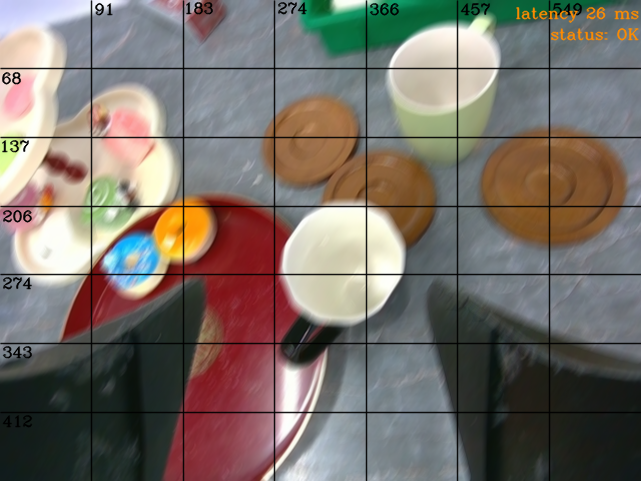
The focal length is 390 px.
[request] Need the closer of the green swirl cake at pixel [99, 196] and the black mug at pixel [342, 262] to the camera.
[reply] The black mug is nearer the lens.
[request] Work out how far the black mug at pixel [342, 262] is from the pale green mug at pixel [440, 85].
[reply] Best guess: 20.1 cm.
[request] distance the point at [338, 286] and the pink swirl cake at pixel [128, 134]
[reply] It comes to 35.9 cm.
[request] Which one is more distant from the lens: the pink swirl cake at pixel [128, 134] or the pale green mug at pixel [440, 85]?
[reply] The pink swirl cake, I'd say.
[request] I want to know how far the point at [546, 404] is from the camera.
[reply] It's 7.3 cm away.
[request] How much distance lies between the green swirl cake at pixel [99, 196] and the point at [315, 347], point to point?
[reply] approx 33.9 cm
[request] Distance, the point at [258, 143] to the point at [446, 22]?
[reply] It's about 24.0 cm.
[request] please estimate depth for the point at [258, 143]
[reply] Estimated at 45.9 cm.
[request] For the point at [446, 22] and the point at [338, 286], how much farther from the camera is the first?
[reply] The gap is 14.5 cm.
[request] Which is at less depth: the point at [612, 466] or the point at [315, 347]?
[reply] Should be the point at [612, 466].
